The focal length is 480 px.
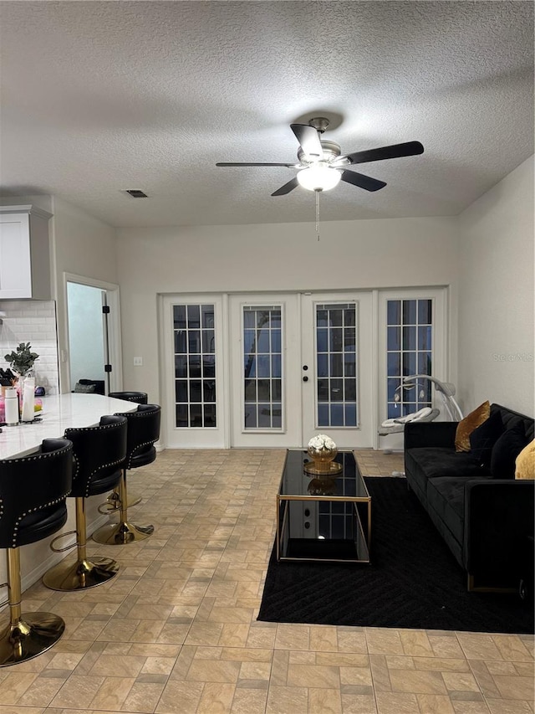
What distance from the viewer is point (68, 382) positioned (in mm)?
5148

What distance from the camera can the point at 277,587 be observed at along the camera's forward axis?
298cm

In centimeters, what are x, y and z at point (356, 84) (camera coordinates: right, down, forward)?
(50, -153, 273)

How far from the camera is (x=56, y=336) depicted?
4934 mm

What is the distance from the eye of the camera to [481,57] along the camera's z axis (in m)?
2.52

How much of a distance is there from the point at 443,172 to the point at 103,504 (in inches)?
160

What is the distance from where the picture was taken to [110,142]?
3541 millimetres

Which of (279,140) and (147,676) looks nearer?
(147,676)

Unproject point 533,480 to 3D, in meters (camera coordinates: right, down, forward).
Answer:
(1.53, 0.71, 2.78)

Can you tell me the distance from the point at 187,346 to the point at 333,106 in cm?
407

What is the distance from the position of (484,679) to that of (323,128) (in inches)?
126

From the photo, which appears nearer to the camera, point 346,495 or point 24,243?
point 346,495

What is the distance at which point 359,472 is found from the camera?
3.83 metres

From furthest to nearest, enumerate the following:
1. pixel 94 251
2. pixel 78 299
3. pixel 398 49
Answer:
pixel 78 299
pixel 94 251
pixel 398 49

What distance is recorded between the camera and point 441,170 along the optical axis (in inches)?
167

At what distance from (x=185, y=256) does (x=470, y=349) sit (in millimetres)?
3673

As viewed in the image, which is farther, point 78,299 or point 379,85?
point 78,299

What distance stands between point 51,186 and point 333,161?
2.86 meters

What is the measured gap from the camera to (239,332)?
21.3 ft

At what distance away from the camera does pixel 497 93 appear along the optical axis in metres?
2.89

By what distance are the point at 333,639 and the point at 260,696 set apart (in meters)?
0.53

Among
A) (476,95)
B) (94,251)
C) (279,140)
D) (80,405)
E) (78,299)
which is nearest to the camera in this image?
(476,95)

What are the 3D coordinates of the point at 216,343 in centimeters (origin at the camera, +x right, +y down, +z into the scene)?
(-67, -18, 647)
